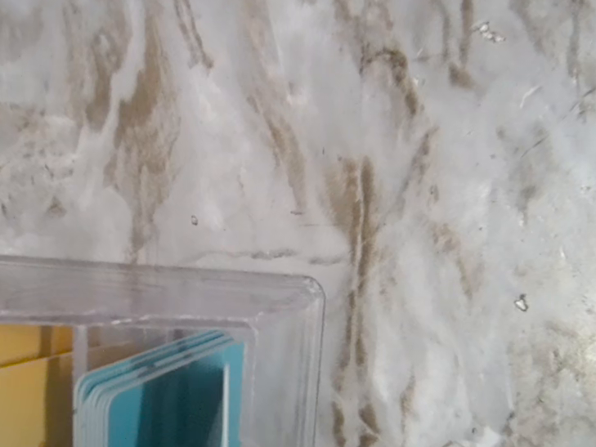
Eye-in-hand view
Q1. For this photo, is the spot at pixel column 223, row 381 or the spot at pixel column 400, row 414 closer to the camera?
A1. the spot at pixel column 223, row 381

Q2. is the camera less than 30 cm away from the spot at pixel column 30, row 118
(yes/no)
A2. yes

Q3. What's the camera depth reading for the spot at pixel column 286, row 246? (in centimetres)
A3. 15.0 cm

